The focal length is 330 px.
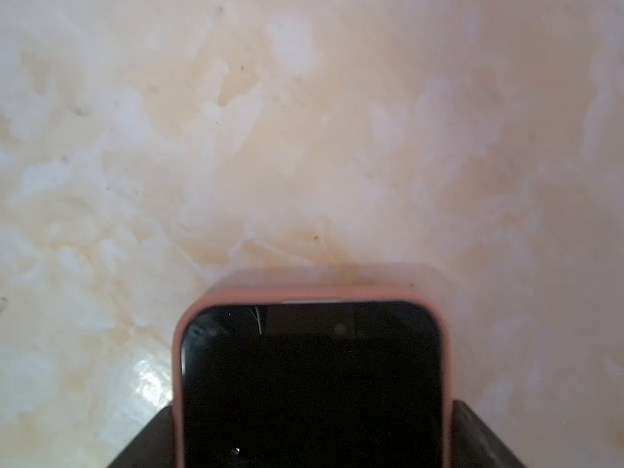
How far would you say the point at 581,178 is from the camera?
0.328 feet

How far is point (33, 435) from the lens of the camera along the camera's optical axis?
0.317ft

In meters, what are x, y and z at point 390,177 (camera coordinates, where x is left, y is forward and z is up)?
(-0.024, 0.098, 0.016)

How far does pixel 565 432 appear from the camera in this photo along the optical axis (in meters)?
0.102

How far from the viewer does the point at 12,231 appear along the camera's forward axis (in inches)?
3.74

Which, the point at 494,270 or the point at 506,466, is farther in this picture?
the point at 494,270

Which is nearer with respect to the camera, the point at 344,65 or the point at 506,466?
the point at 506,466

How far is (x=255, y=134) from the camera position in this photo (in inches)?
3.81

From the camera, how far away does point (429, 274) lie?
0.099 meters

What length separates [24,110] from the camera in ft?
0.310

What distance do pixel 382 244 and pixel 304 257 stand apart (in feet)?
0.077

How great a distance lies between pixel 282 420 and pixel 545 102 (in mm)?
114

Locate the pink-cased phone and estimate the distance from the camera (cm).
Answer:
(310, 411), 8.3 cm

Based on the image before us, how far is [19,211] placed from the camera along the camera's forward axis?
0.312 ft

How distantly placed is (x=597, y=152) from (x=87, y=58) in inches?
6.04

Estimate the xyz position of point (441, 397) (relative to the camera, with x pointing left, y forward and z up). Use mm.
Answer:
(-34, 85, -39)

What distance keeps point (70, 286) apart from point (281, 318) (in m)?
0.064

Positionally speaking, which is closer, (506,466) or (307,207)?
(506,466)
